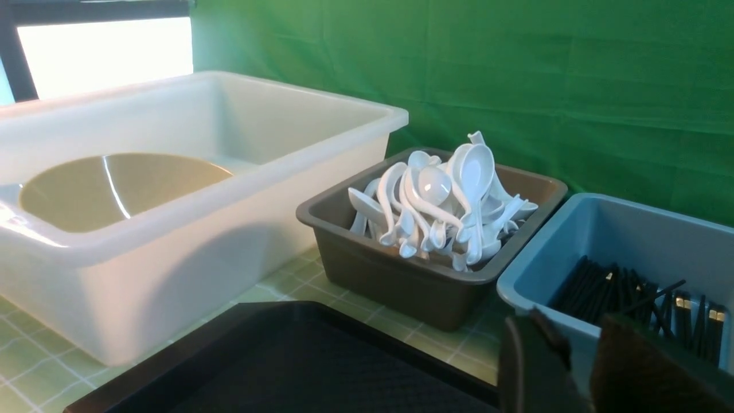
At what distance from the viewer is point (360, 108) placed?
0.77 meters

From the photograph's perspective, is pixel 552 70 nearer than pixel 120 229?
No

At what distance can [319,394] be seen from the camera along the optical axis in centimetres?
44.2

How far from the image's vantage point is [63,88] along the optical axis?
90.0 centimetres

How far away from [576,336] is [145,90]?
695 millimetres

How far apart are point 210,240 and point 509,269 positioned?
10.93 inches

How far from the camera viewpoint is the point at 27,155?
667 mm

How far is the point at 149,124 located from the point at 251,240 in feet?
1.27

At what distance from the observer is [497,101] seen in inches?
26.20

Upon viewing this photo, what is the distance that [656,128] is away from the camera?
1.868 feet

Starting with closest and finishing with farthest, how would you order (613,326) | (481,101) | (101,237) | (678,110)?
(613,326), (101,237), (678,110), (481,101)

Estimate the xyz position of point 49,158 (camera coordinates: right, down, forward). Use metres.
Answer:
(-0.434, -0.077, 0.692)

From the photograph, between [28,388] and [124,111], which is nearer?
[28,388]

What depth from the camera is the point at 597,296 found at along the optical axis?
0.57 metres

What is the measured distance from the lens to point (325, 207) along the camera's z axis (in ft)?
1.93

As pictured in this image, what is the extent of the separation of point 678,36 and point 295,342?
0.49 m

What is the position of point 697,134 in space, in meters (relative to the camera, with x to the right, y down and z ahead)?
(0.336, -0.086, 0.549)

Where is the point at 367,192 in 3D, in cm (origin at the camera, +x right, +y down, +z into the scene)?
(-1.1, -2.9, 63.7)

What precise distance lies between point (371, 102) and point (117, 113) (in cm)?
37.0

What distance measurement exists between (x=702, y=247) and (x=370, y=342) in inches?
14.76

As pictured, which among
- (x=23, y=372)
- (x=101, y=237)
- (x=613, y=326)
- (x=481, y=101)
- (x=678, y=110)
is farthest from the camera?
(x=481, y=101)

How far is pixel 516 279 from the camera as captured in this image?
1.492 ft

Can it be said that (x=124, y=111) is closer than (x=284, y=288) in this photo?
No
